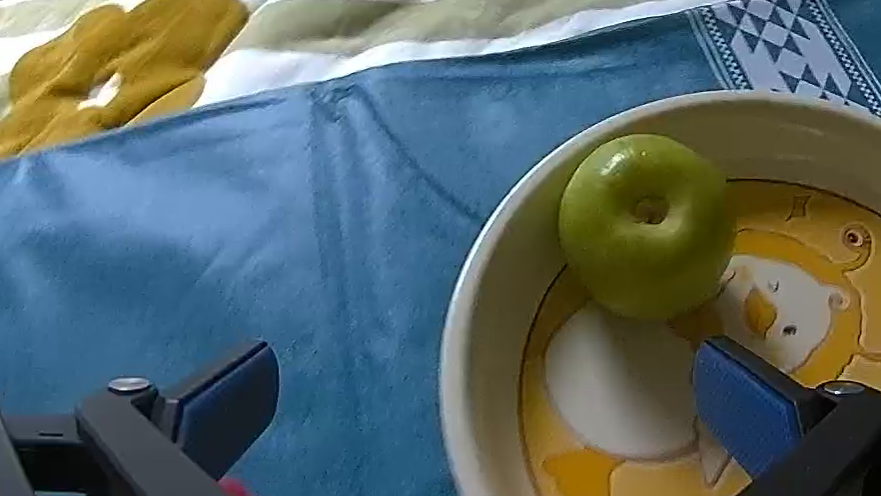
teleop here, will the large green apple fit between the pads at 7 cm open? Answer yes or no. yes
